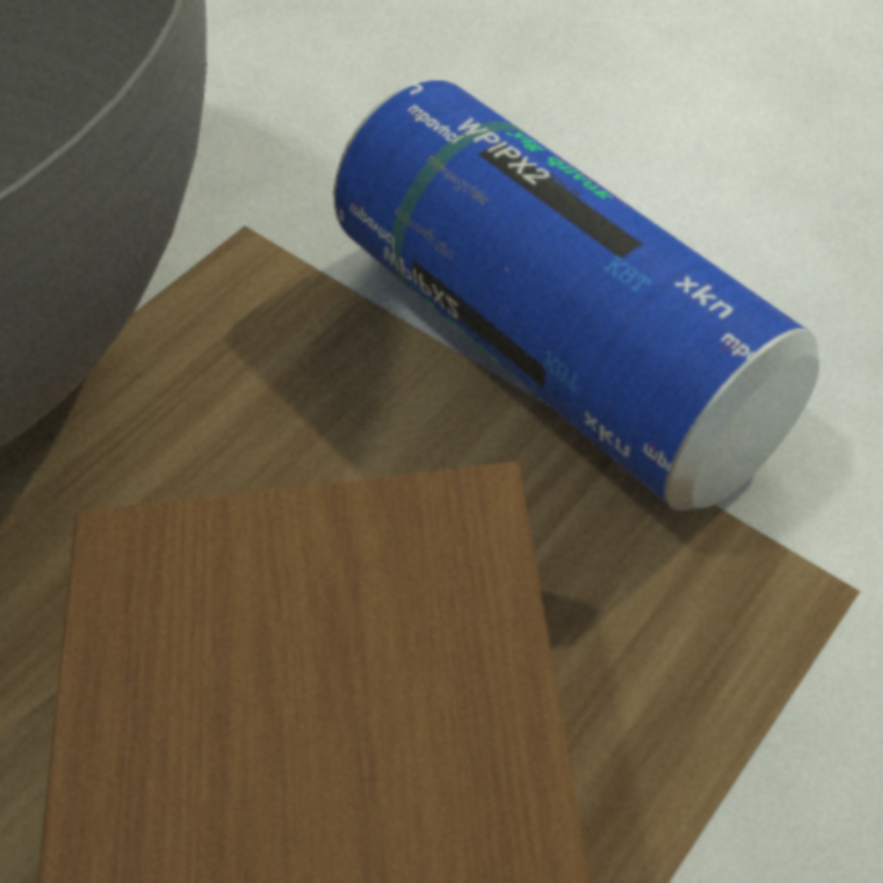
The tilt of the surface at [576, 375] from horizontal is 69 deg.
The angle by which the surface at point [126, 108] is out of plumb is 4 deg.
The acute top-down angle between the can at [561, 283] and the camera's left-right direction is 49 deg.
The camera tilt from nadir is 36 deg.
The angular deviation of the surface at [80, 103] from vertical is 35 deg.
